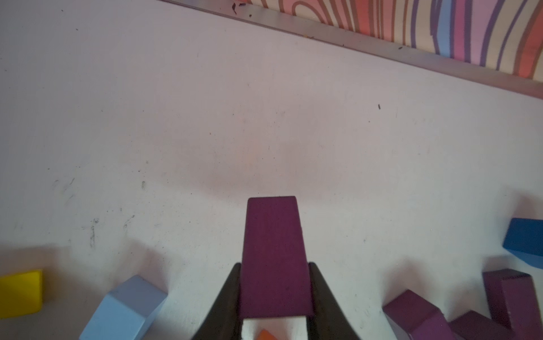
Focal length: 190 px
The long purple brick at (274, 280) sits 78 mm from the camera.
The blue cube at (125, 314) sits 119 mm from the camera.
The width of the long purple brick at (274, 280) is 29 mm.
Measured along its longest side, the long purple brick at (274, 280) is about 54 mm.
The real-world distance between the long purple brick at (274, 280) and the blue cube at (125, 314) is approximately 111 mm.
